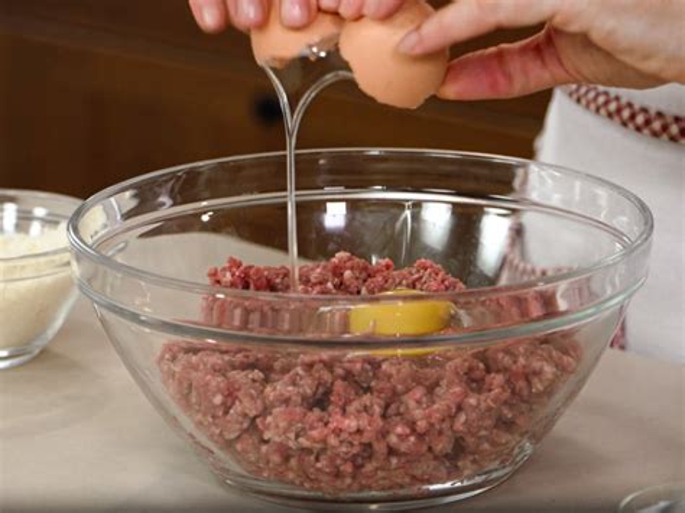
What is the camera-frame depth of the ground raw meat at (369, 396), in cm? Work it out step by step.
Opposite edges: (159, 364), (577, 364)
Real size across the view: about 15.9 cm
Apparent size = 577 - 159 = 418 px
Focal length: about 2020 px
Distance = focal length * real size / apparent size = 2020 * 15.9 / 418 = 76.8 cm
